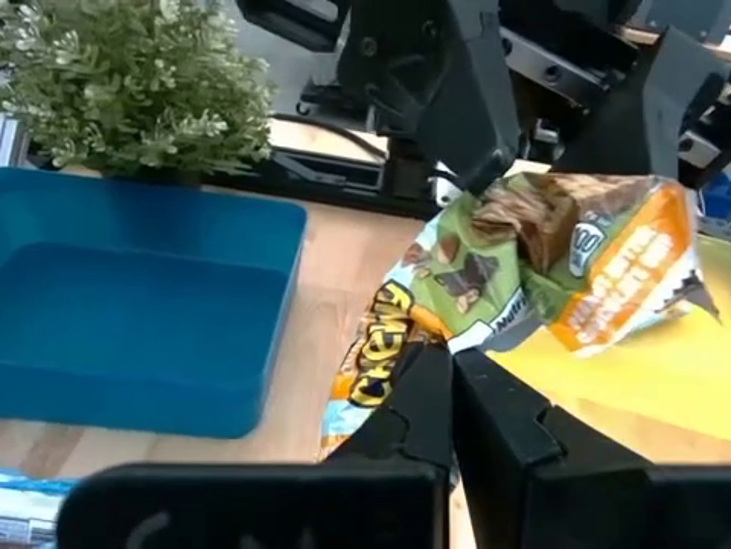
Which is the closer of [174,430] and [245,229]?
[174,430]

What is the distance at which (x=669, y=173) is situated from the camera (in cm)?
11.6

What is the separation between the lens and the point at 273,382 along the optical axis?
35.2 centimetres

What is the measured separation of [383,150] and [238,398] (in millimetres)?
416

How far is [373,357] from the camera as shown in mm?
109

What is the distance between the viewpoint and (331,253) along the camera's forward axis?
46.8 centimetres

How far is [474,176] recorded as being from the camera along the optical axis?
107 mm

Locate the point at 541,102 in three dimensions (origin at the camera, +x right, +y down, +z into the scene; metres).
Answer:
(0.065, -0.063, 0.175)

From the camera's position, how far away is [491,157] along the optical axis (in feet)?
0.331

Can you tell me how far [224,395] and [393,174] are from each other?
0.304 m

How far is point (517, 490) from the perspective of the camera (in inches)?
2.43

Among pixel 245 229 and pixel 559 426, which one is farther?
pixel 245 229

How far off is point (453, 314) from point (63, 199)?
413 millimetres

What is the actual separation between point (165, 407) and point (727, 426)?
37.9 centimetres

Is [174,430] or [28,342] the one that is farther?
[28,342]

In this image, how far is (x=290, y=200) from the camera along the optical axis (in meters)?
0.526

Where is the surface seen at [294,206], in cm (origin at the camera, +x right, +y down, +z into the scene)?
(-5.6, -5.5, 40.3)
